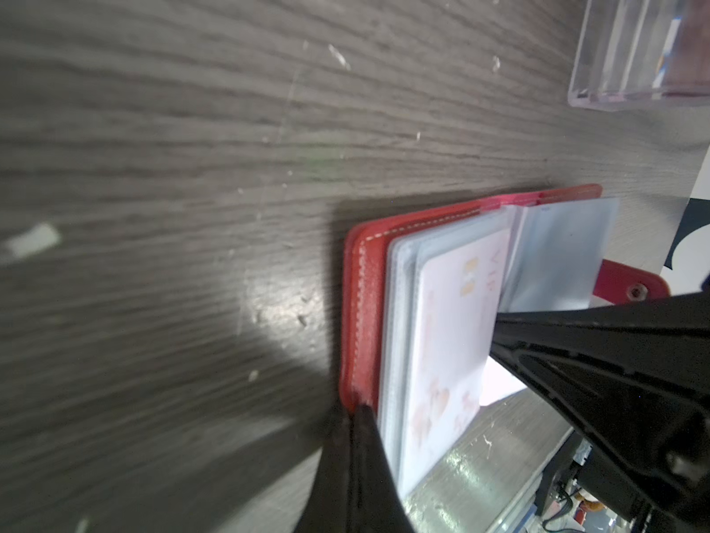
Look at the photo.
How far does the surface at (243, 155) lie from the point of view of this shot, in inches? About 2.2 inches
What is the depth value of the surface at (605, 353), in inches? About 4.1 inches
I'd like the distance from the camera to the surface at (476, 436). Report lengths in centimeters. About 18.4 centimeters
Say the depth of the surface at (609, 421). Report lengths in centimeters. About 11.5 centimeters
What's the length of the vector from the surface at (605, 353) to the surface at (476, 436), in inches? About 4.1 inches
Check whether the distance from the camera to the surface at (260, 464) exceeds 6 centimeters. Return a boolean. True
